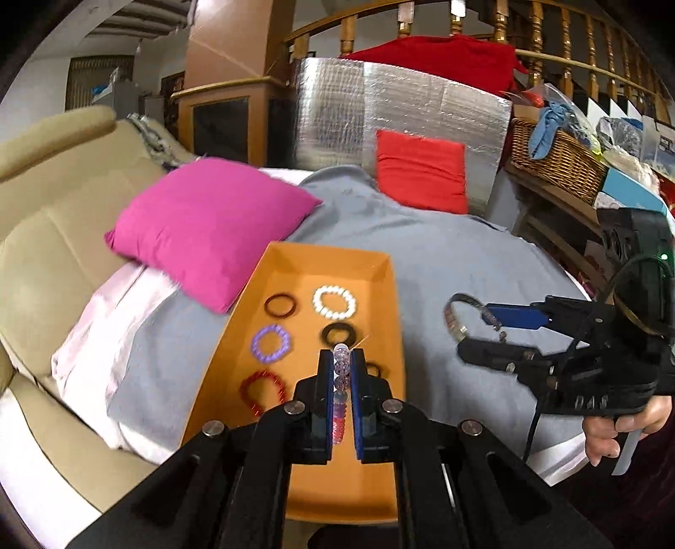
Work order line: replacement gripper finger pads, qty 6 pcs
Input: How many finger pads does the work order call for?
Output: It calls for 6 pcs.
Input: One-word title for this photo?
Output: Bracelets
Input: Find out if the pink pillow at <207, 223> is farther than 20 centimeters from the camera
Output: Yes
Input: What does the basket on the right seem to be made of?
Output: Woven wicker
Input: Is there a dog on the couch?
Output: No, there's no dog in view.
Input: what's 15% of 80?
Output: It's 12
